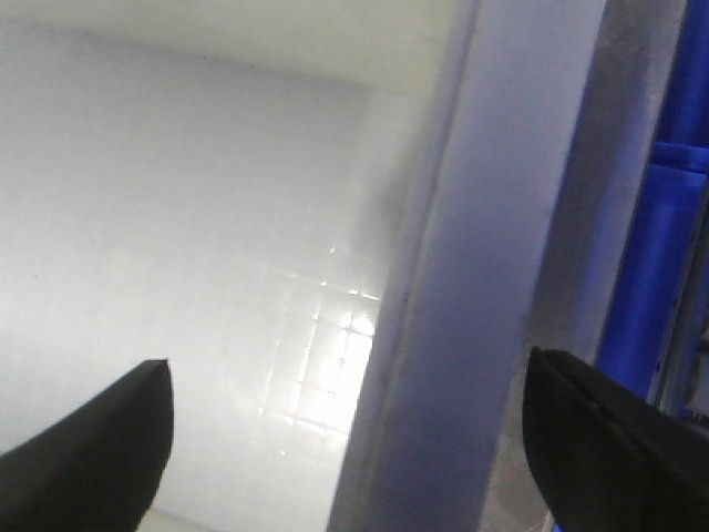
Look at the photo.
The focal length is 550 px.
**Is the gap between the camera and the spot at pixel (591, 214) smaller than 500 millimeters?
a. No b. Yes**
b

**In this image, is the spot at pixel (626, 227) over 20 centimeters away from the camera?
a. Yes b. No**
a

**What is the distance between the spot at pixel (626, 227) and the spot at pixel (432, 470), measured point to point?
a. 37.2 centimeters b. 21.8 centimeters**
b

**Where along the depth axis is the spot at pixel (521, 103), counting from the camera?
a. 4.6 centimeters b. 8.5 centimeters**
b

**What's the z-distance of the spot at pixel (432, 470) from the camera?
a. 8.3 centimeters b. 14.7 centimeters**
a

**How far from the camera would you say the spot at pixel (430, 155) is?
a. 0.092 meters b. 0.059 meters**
a

